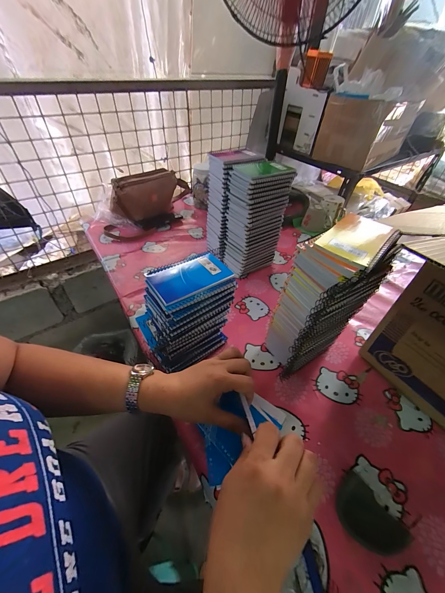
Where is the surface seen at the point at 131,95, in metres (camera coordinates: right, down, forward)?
(-0.304, -0.672, 0.820)

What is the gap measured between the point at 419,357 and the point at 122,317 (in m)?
1.171

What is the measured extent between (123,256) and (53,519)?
68.4 centimetres

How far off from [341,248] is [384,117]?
2.571 feet

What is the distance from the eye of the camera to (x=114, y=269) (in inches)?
28.83

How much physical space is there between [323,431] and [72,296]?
1064mm

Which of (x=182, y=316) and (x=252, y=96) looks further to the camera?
(x=252, y=96)

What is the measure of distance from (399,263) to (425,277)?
19.17 inches

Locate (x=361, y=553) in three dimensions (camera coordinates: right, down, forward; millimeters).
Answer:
(187, 347, 330)

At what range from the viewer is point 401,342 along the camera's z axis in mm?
449

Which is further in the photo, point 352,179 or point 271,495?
point 352,179

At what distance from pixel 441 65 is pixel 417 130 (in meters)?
0.419

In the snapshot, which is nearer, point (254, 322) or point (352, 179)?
point (254, 322)

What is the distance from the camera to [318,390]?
0.489 meters

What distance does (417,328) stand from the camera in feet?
1.368

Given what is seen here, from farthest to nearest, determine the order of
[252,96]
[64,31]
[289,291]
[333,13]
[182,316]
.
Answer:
[64,31], [252,96], [333,13], [289,291], [182,316]

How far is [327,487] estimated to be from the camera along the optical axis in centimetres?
37.6

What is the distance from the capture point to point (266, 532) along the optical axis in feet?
0.638

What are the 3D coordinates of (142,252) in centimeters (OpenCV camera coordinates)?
(-26.1, -14.4, 80.3)

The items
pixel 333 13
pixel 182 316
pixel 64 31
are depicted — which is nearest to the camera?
pixel 182 316

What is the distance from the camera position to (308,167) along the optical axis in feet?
4.955

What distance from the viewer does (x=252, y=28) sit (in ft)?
2.148

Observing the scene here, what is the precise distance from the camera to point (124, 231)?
893 millimetres
